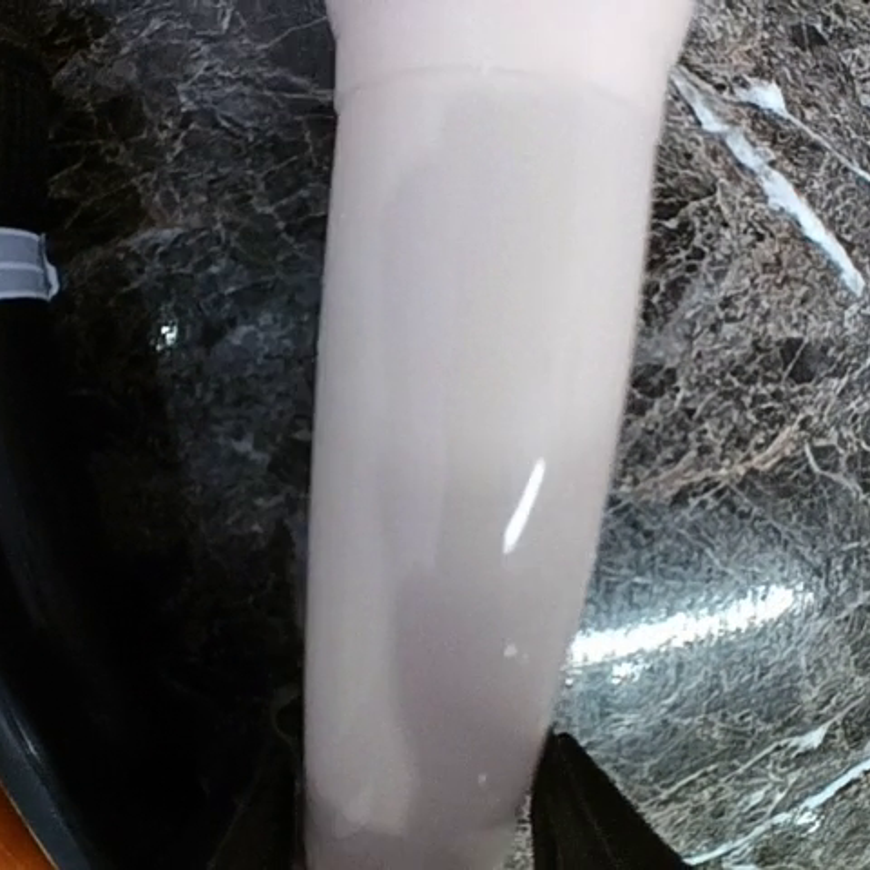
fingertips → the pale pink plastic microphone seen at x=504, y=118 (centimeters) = 9.3
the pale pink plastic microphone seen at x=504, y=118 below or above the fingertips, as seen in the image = above
